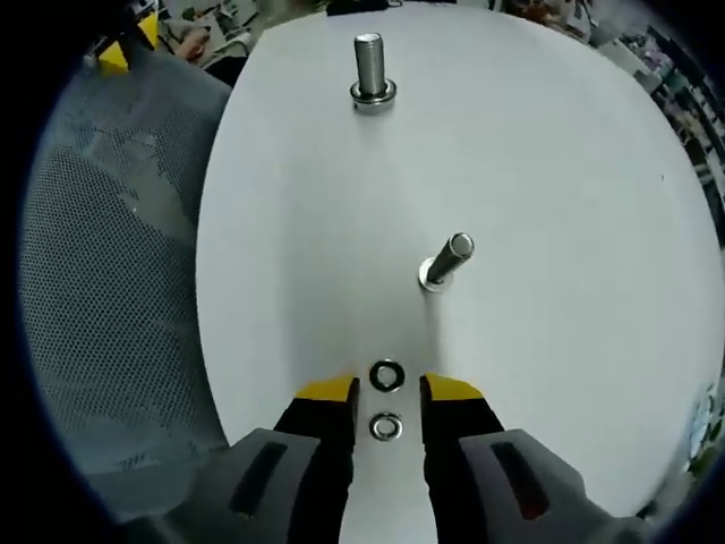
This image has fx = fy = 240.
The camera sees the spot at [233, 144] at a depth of 16.9 centimetres.
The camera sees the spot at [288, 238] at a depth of 14.6 centimetres.
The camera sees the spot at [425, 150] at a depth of 15.5 centimetres.
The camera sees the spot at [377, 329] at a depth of 13.3 centimetres.
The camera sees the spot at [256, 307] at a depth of 13.8 centimetres.
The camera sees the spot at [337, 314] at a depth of 13.6 centimetres.
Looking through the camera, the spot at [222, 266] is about 14.5 centimetres away.
